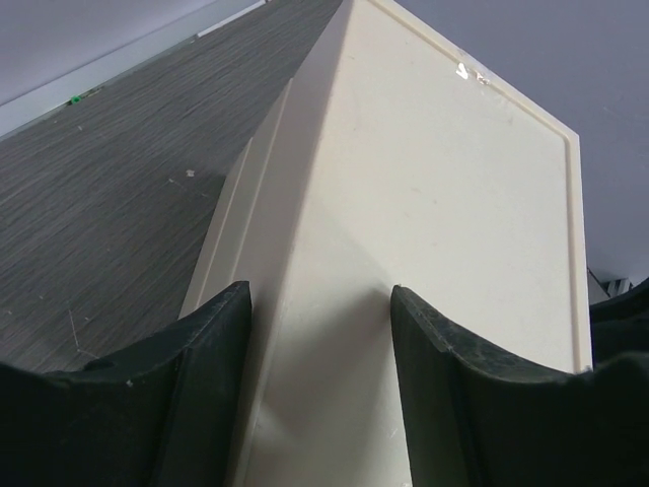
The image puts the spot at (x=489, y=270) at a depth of 0.18 meters.
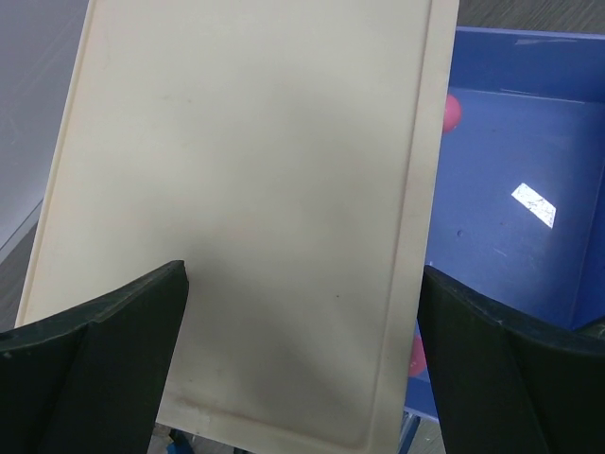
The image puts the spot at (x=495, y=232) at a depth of 0.34 meters.
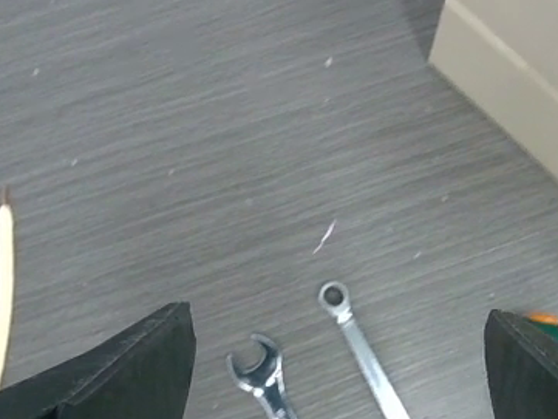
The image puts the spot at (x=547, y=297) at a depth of 0.37 meters.
